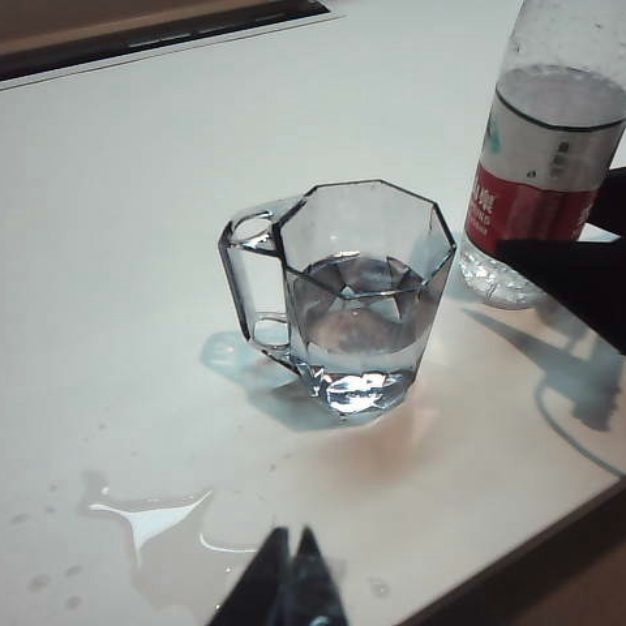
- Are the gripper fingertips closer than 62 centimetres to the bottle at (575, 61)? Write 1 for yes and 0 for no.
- 1
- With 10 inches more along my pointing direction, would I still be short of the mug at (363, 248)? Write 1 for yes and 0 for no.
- 0
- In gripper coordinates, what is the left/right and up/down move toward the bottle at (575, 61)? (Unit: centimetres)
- You'd move 11.2 centimetres right and 4.8 centimetres up.
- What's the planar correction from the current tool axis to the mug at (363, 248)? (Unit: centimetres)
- Go 1.4 centimetres right and 3.9 centimetres down.
